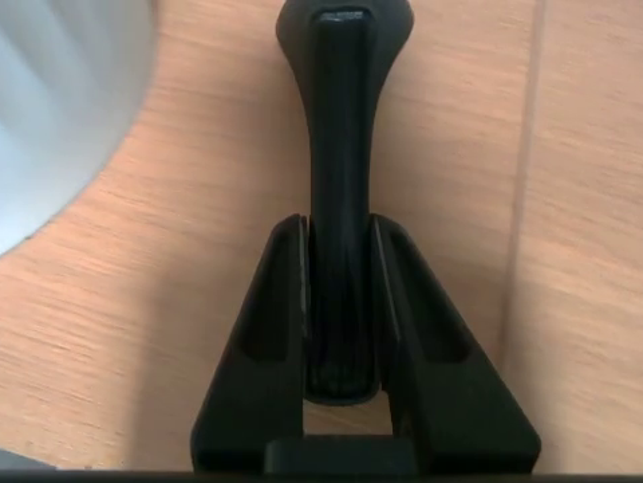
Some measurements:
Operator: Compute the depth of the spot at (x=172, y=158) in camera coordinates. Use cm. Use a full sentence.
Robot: From the lens, the spot at (x=172, y=158) is about 15.4cm away.
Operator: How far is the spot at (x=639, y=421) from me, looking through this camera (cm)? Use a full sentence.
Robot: From the lens, the spot at (x=639, y=421) is about 13.1cm away.
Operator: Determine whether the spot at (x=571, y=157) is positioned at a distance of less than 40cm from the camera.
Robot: Yes
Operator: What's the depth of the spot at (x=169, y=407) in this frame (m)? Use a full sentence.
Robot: From the lens, the spot at (x=169, y=407) is about 0.130m away.
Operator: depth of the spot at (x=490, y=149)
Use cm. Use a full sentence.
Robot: From the viewpoint of this photo, the spot at (x=490, y=149) is 16.8cm away.
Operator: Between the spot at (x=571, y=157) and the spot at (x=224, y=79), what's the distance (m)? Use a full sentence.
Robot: Measured point to point, the spot at (x=571, y=157) and the spot at (x=224, y=79) are 0.133m apart.
